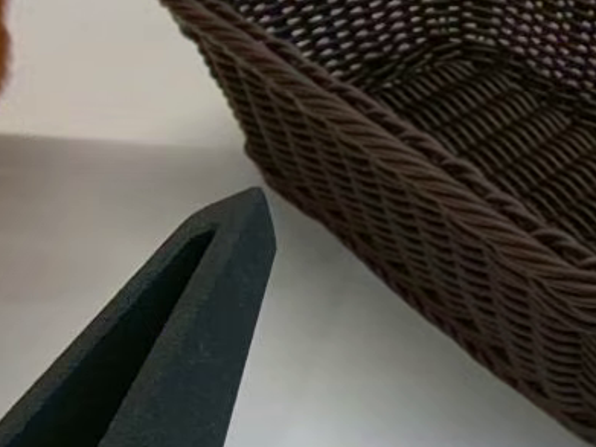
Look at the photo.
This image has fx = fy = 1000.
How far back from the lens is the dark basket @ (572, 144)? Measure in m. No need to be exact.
About 0.50 m
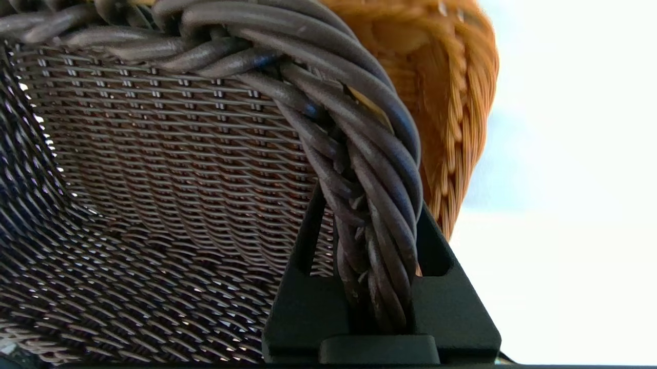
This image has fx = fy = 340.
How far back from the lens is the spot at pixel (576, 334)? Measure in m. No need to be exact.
About 0.40 m
